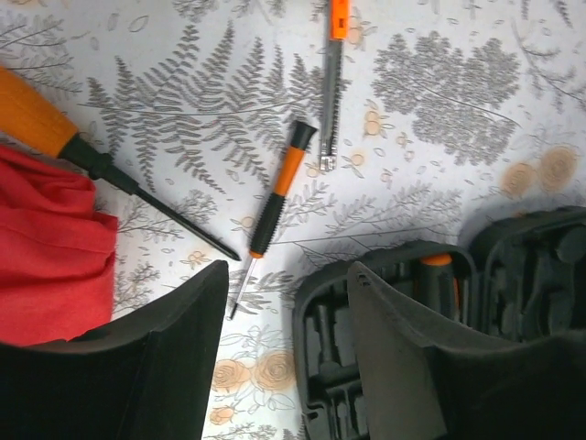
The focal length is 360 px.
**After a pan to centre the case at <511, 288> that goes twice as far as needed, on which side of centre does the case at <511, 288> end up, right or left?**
Left

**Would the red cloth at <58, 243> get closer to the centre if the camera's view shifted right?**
No

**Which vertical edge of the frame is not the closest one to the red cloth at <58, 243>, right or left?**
Right

